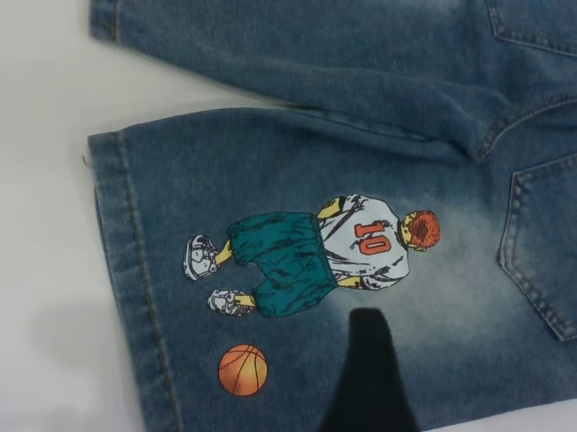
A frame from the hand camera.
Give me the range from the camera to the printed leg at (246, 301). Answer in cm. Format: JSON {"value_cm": 27.5}
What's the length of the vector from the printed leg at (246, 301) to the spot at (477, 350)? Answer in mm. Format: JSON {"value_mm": 124}
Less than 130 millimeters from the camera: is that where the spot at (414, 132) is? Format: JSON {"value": false}
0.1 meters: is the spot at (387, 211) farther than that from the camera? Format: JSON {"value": true}
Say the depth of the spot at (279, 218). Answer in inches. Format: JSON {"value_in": 11.2}
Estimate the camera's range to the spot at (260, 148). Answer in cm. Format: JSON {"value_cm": 29.1}
